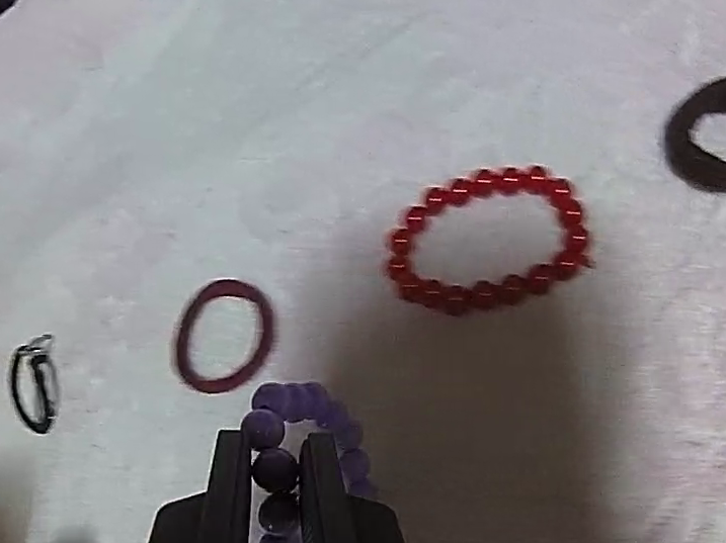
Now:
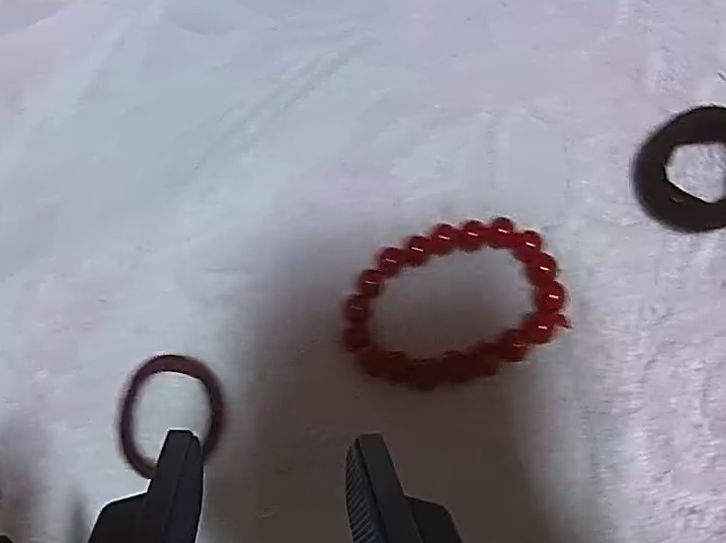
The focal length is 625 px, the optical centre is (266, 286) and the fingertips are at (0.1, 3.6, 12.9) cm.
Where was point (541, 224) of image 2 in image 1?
[574, 174]
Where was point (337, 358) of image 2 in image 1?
[380, 285]
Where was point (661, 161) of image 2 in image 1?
[689, 125]
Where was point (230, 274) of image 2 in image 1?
[288, 211]
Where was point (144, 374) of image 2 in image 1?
[202, 299]
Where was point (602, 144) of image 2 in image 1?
[636, 109]
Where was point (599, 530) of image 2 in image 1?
[606, 453]
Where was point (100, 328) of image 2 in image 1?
[164, 259]
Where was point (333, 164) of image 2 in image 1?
[389, 118]
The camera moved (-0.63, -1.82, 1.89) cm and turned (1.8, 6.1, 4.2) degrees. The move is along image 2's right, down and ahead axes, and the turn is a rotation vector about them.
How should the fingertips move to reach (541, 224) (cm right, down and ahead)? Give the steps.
Same point in image 1: (574, 174)
Lens distortion: too large to triangulate
Depth by eye ~ 17.9 cm
Right of the camera ~ 8.5 cm
Down from the camera ~ -1.9 cm
Offset = (right, down, depth) - fingertips = (8.5, -1.9, 17.9) - (0.1, 3.6, 12.9) = (8.4, -5.5, 5.0) cm
If I closed now, would that point be between the fingertips? no
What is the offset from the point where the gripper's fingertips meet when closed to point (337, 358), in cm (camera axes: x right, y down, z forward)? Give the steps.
Same point in image 1: (380, 285)
Lens distortion: small
Without the rotation = (380, 285) rotated by (-1.8, -6.1, -4.2) degrees = (313, 299)
Parallax in y = 299 - 358 = -59 px
Pixels from centre = 299 - 286 = 13 px
Depth = (focal length * move down - pixels from centre * move ahead) / parallax = (625 * (-1.82) - 13 * 1.89) / (-59) = (-1137.5 - 24.57) / (-59) = -1162.07 / (-59) = 19.7 cm
Right of the camera = (x - centre x) * depth / focal length = (337 - 266) * 19.7 / 625 = 2.2 cm
Down from the camera = (y - centre y) * depth / focal length = (358 - 286) * 19.7 / 625 = 2.3 cm
Offset = (right, down, depth) - fingertips = (2.2, 2.3, 19.7) - (0.1, 3.6, 12.9) = (2.1, -1.3, 6.8) cm
If I closed now, would that point be between the fingertips? no
